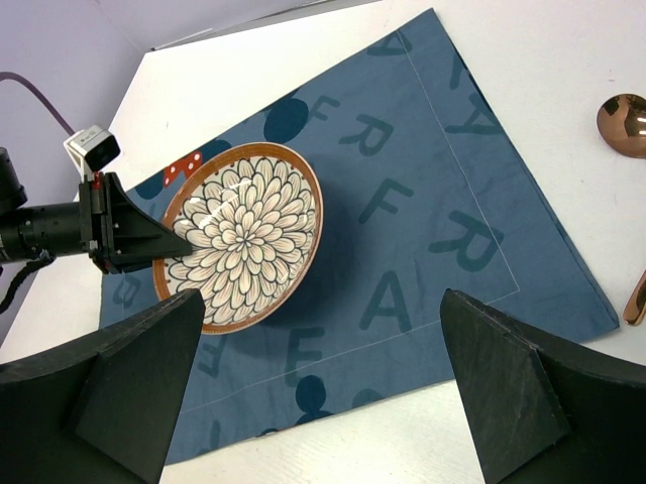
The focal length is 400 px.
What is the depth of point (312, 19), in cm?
59.8
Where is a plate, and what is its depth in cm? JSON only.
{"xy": [247, 211], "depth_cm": 44.4}
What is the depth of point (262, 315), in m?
0.353
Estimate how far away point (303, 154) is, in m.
0.495
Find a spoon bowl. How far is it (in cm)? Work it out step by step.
Pixel: (622, 113)
Edge pixels: (621, 95), (621, 153)
Size in the image = 153 - 95 = 58 px
Actual size ≈ 4.6 cm
Distance = focal length × actual size / size in the image = 400 × 4.6 / 58 = 31.7 cm
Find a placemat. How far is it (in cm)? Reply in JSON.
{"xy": [436, 207], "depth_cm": 38.2}
